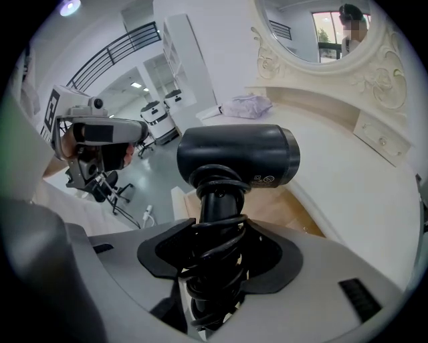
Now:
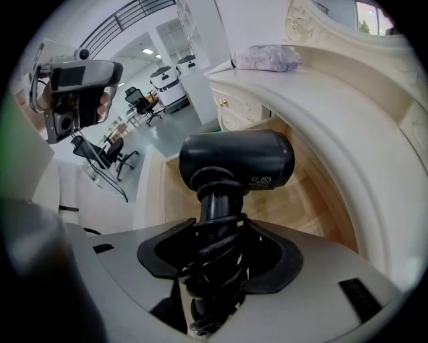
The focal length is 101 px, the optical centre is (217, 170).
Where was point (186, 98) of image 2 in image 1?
[175, 130]
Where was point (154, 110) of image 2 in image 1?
[145, 143]
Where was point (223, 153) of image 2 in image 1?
moved
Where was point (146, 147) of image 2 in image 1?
[140, 179]
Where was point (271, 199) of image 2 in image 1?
[263, 209]
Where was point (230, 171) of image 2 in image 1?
moved
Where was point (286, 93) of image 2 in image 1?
hidden
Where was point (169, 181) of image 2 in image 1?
[192, 209]
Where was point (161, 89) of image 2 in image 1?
[151, 123]
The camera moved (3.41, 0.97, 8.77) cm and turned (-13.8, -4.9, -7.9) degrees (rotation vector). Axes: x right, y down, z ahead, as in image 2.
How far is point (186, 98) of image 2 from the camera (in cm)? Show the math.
Match in image 1: (175, 130)
Lens distortion: too large to triangulate
Depth: about 188.5 cm
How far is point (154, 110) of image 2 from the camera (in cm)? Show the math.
Match in image 1: (145, 143)
Lens distortion: too large to triangulate
Depth: about 216.7 cm
